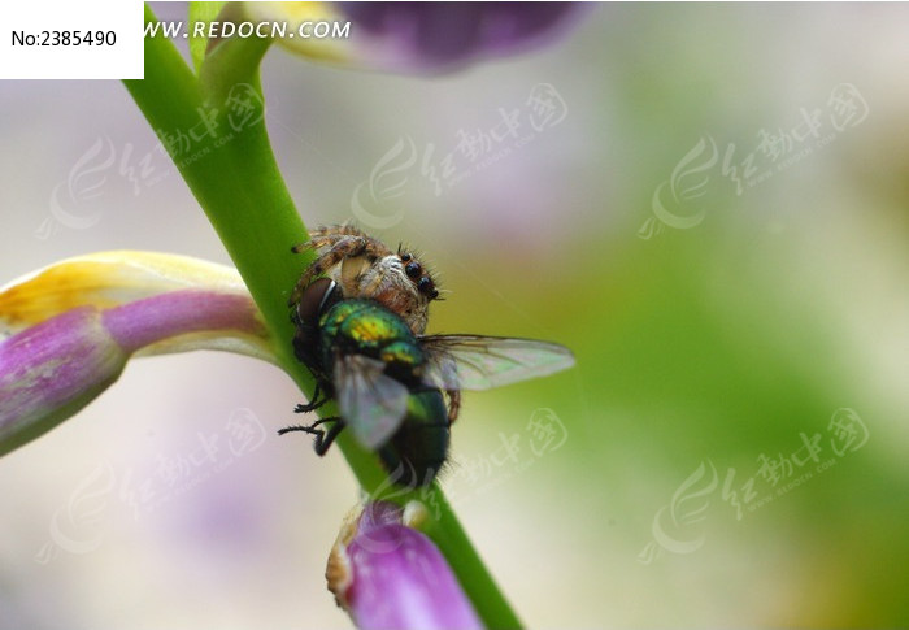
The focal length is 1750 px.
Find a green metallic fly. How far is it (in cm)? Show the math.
Position in the image: (399, 377)
Edges: (298, 356), (573, 364)
Apparent span = √((573 - 298)² + (364 - 356)²) = 275 px
Physical span ≈ 1.2 cm
Depth = focal length · physical span / apparent span = 1750 · 1.2 / 275 = 7.6 cm
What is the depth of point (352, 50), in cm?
7.6
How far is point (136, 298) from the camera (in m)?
0.084
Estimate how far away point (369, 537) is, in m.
0.080
